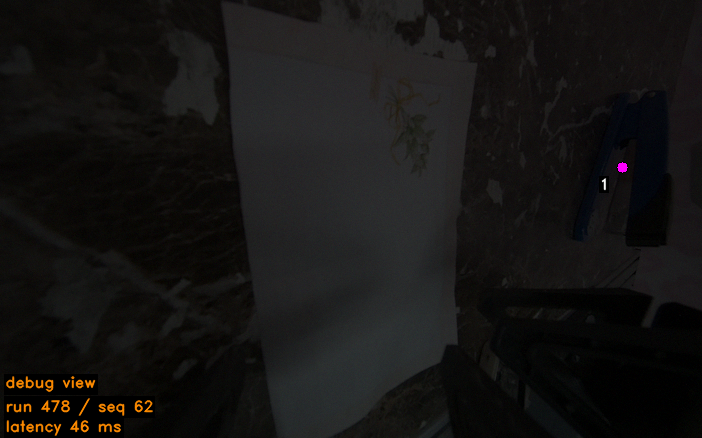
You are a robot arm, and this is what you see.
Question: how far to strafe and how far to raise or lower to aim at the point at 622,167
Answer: 29.3 cm right / 1.9 cm up.

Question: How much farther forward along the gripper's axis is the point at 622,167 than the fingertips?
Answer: 18.3 cm.

